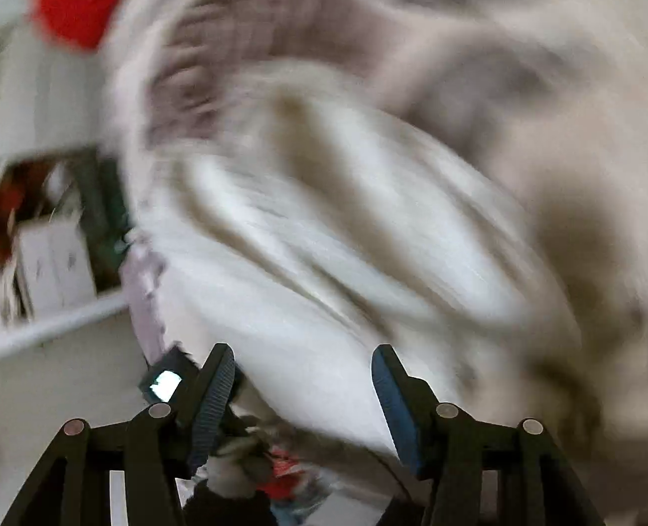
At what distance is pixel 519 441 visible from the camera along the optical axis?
61mm

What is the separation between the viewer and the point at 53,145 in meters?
0.881

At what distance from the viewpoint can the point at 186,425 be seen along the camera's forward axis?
0.068 meters

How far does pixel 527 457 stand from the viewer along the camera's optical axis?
53mm

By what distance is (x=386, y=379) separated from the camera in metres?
0.097

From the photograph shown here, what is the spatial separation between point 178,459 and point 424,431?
0.213 feet

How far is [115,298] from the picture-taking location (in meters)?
1.324

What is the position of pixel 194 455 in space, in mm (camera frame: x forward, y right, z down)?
(64, -34, 52)

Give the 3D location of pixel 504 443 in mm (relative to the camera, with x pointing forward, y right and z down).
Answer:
(63, 51, 49)

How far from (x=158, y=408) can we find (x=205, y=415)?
1.5 cm

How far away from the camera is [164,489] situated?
44 millimetres

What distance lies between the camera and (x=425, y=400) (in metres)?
0.081

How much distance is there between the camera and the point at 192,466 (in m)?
0.061

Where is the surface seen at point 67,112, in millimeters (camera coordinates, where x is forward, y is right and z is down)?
(908, -1163, -718)

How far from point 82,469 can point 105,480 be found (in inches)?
0.48
